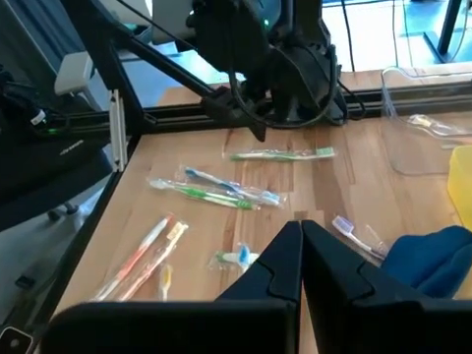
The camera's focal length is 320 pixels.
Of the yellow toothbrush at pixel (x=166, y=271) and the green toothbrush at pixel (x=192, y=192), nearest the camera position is the yellow toothbrush.
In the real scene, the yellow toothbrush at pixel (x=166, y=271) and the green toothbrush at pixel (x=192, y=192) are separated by 6 inches, point to point.
